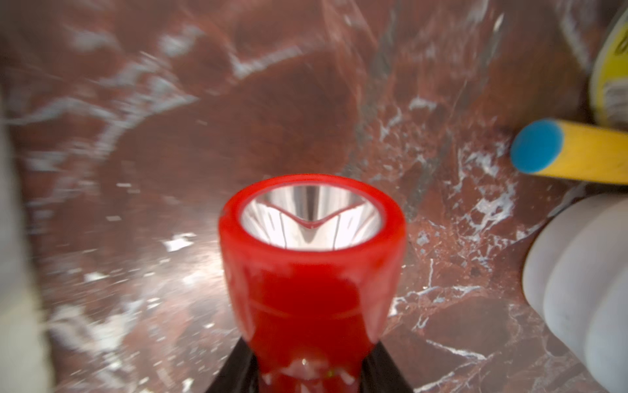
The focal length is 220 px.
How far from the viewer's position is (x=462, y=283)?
15.1cm

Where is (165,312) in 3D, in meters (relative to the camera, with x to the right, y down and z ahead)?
(-0.085, 0.065, 0.134)

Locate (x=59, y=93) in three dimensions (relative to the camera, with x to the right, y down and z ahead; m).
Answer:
(-0.111, -0.044, 0.099)

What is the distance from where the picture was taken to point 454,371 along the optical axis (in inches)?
6.84

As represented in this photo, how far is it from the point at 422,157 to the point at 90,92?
0.17 metres

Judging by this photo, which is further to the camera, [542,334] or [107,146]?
[542,334]

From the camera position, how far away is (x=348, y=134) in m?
0.12

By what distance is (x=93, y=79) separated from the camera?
0.323 feet

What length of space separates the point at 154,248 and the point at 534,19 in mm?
227

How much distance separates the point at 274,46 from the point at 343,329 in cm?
11.0

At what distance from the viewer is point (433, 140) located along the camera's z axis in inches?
4.81

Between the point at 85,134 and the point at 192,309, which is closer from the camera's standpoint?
the point at 85,134

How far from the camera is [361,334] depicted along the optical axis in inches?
2.47

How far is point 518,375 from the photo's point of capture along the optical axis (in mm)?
183

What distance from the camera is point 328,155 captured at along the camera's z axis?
11.9cm

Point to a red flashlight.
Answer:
(311,272)

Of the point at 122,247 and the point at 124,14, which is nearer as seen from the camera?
the point at 124,14
